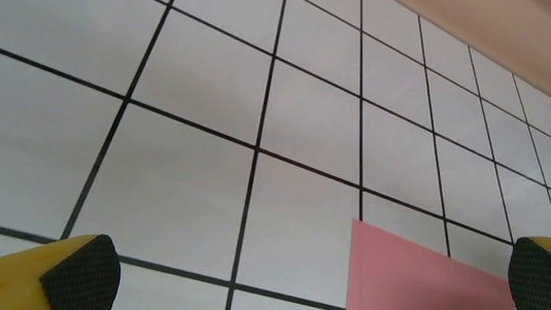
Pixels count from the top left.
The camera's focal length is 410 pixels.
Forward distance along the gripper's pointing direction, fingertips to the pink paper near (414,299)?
15.1 centimeters
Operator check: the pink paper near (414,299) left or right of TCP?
right
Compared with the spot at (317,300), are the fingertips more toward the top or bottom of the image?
top
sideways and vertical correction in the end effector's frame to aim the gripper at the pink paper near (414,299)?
8.2 centimeters right; 20.7 centimeters down
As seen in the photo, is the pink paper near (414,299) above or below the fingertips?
below
